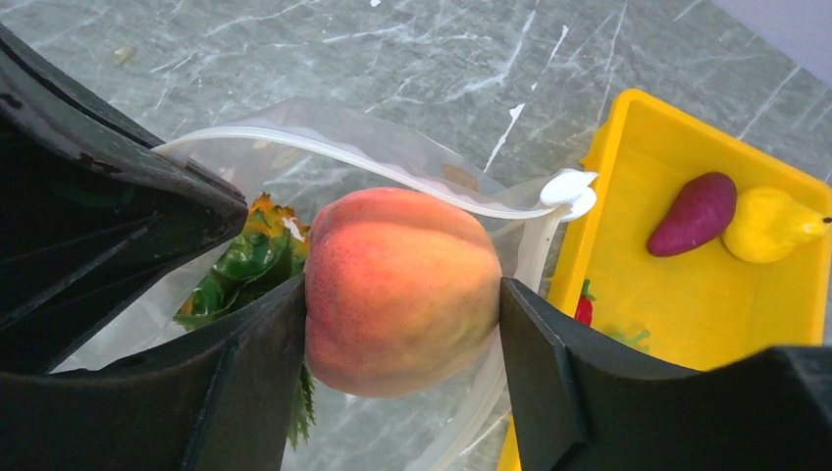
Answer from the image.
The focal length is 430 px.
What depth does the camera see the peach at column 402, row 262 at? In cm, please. 12.7 cm
